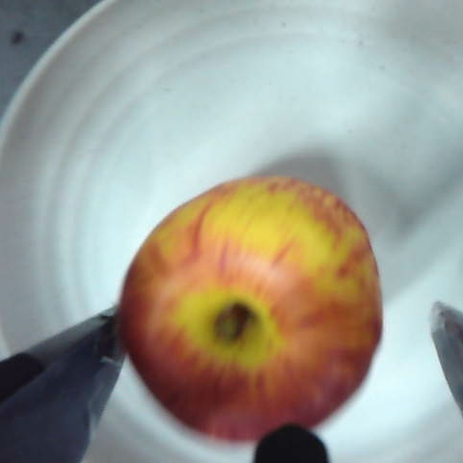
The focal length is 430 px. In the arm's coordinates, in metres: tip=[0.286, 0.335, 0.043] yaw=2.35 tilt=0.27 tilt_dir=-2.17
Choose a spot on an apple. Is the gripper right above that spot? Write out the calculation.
Apple: at (251, 363)
Going straight down, the gripper lands at: (284, 314)
Offset right in the picture ≈ -0.006 m
Offset up in the picture ≈ 0.000 m
Picture right, in the arm's axes = (cos(yaw), sin(yaw)) = (cos(2.35), sin(2.35)) = (-0.703, 0.711)
Picture up, in the arm's axes = (-sin(yaw), cos(yaw)) = (-0.711, -0.703)
Move = offset right × picture right + offset up × picture up = -0.006 × (-0.703, 0.711) + 0.000 × (-0.711, -0.703) = (0.004, -0.004) m
Target = tip + move = (0.286, 0.335) + (0.004, -0.004) = (0.290, 0.331) m
Distance to move = √(0.004² + (-0.004)²) = 0.006 m
Lined up (within 0.02 m)? 0.006 < 0.02, so yes
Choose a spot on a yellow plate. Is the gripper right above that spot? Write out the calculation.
Yellow plate: at (54, 154)
Going straight down, the gripper lands at: (284, 314)
Offset right in the picture ≈ -0.075 m
Offset up in the picture ≈ 0.048 m
Picture right, in the arm's axes = (cos(yaw), sin(yaw)) = (cos(2.35), sin(2.35)) = (-0.703, 0.711)
Picture up, in the arm's axes = (-sin(yaw), cos(yaw)) = (-0.711, -0.703)
Move = offset right × picture right + offset up × picture up = -0.075 × (-0.703, 0.711) + 0.048 × (-0.711, -0.703) = (0.019, -0.087) m
Target = tip + move = (0.286, 0.335) + (0.019, -0.087) = (0.305, 0.248) m
Distance to move = √(0.019² + (-0.087)²) = 0.089 m
Lined up (within 0.02 m)? 0.089 ≥ 0.02, so no
